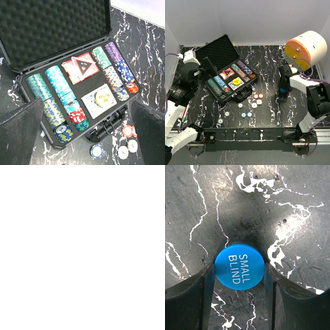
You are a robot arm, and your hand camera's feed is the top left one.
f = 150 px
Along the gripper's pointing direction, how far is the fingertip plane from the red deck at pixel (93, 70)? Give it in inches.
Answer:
The red deck at pixel (93, 70) is 8.8 inches ahead.
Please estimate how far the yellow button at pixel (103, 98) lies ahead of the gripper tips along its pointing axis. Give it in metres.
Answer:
The yellow button at pixel (103, 98) is 0.148 metres ahead.
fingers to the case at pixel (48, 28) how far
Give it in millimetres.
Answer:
Close to 304 millimetres.
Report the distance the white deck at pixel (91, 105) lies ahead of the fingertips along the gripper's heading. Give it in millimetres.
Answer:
133 millimetres along the approach axis.
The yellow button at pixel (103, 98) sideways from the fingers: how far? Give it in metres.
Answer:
0.045 metres right, roughly.
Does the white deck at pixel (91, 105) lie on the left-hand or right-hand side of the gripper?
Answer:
Easy: right.
